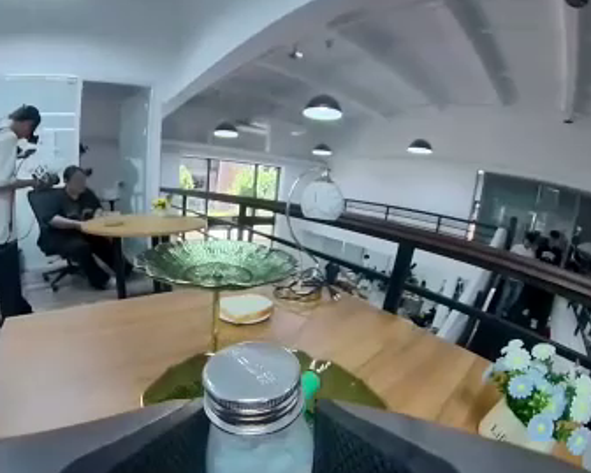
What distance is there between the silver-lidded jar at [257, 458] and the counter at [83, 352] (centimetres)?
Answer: Approximately 53 centimetres
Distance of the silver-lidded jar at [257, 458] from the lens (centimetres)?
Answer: Approximately 8 centimetres
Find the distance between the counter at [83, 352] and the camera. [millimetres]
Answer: Approximately 394 millimetres
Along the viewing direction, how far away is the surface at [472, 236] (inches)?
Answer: Approximately 200 inches
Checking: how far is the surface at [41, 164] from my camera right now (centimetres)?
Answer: Approximately 234 centimetres
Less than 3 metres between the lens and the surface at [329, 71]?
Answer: No
